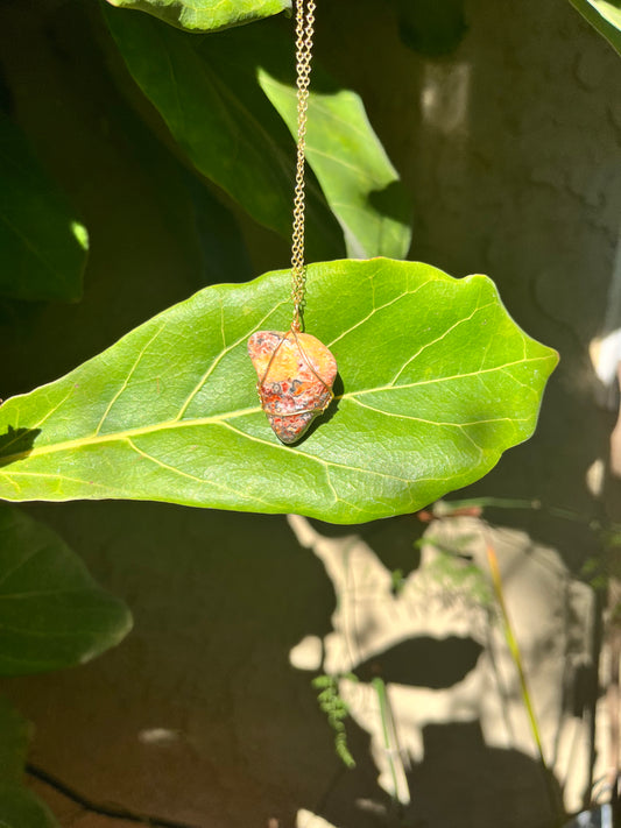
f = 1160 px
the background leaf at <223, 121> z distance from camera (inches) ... 13.5
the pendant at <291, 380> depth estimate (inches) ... 12.4
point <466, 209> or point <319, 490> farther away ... point <466, 209>
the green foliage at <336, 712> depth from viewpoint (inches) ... 19.2
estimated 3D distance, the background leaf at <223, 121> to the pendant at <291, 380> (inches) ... 3.4
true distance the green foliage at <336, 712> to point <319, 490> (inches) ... 7.8
